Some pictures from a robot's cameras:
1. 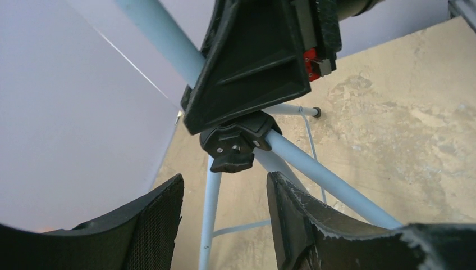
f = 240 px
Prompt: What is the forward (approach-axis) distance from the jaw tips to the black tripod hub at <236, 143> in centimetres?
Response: 2.8cm from the fingertips.

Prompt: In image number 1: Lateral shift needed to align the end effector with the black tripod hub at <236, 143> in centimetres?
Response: I'd say 0.4cm to the right.

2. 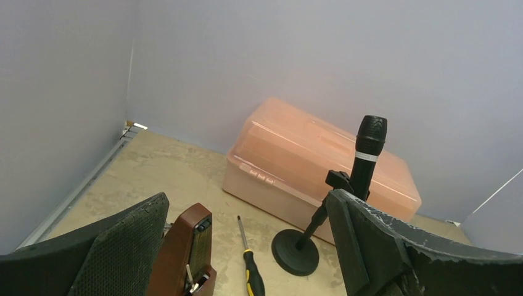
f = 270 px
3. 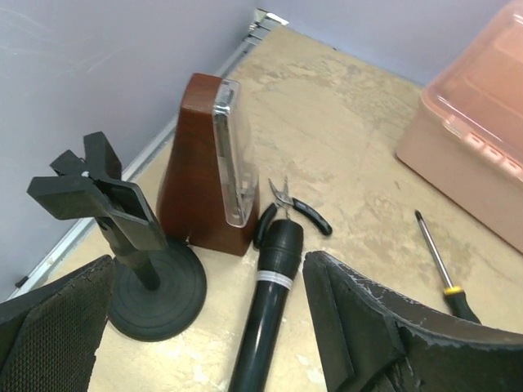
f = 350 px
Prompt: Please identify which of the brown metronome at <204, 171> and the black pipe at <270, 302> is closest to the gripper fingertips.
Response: Closer one's the brown metronome.

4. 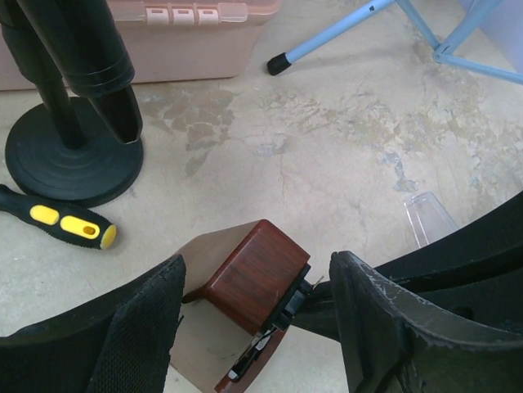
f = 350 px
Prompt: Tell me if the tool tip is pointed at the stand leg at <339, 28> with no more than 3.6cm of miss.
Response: nope

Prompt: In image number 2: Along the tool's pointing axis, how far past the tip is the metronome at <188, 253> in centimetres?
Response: Approx. 4.7cm.

